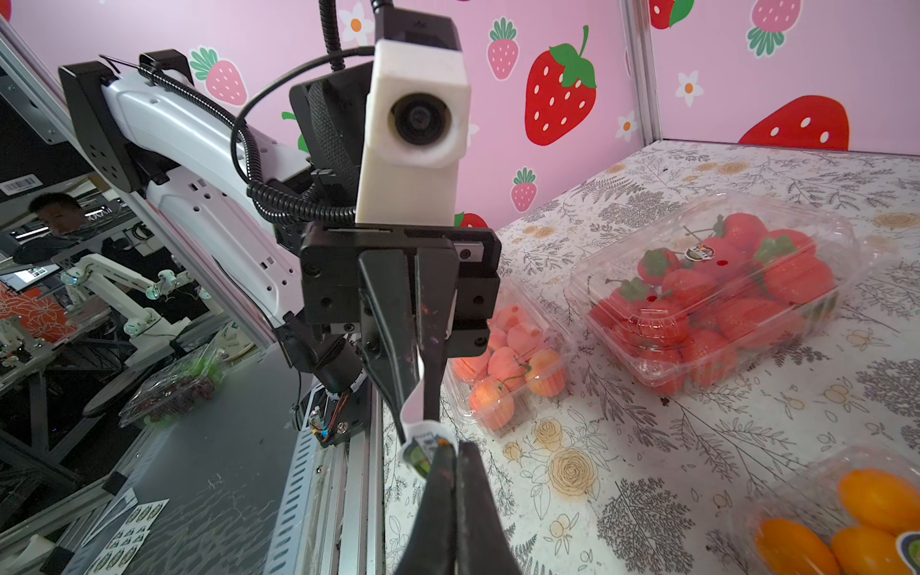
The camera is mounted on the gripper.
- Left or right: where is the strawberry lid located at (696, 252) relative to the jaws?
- It's right for the strawberry lid located at (696, 252).
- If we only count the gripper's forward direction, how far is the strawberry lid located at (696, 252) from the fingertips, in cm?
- Around 21 centimetres forward.
